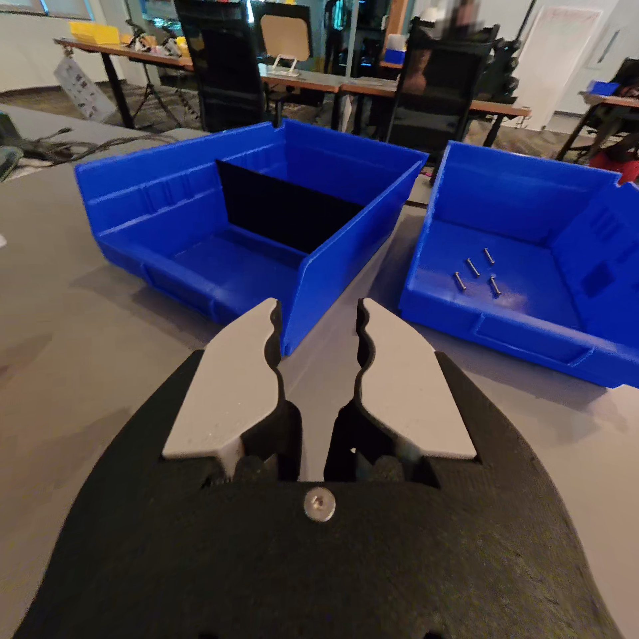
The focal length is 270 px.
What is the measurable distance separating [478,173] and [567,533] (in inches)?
17.74

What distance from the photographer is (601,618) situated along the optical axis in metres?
0.041

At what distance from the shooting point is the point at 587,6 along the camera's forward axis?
4.036 metres

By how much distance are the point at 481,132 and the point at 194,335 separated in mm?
5739

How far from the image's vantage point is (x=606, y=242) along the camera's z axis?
30.2 cm

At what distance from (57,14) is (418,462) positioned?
22.299 ft

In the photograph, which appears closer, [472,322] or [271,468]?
[271,468]

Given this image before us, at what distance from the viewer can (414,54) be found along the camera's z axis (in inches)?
59.28

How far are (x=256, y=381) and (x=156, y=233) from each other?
10.56 inches

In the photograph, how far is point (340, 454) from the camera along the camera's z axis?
177mm

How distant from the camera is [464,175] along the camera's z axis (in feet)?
1.270

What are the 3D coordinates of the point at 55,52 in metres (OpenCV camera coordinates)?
(-3.734, -3.772, 3.790)

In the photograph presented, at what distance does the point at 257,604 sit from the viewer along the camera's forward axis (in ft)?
0.128

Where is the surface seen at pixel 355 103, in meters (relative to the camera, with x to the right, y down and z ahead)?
(0.425, -2.575, 3.188)

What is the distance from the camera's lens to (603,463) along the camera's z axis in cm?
18.8

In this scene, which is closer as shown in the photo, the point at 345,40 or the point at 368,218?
the point at 368,218

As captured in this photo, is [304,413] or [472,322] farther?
[472,322]

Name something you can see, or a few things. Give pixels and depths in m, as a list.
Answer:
- black divider (290, 211): 0.294 m
